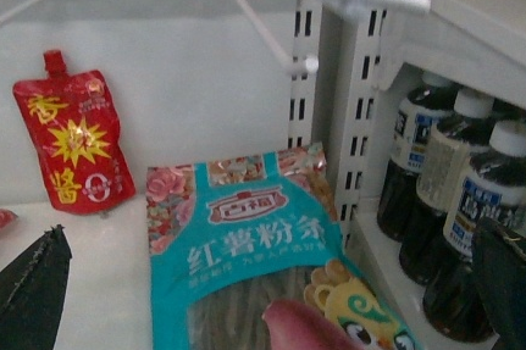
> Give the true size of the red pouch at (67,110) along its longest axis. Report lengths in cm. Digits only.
17.4
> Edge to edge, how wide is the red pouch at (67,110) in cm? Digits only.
9.0
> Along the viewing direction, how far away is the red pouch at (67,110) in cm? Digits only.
48.9
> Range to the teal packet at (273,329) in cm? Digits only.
33.7
